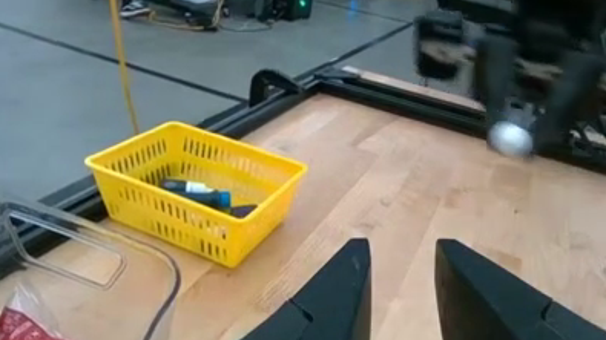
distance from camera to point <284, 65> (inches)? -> 143.0
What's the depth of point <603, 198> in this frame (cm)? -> 58.7
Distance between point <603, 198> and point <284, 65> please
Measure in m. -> 3.186
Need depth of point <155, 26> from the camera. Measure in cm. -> 409.7
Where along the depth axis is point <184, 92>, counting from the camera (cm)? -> 296.6
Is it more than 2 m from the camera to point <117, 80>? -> yes
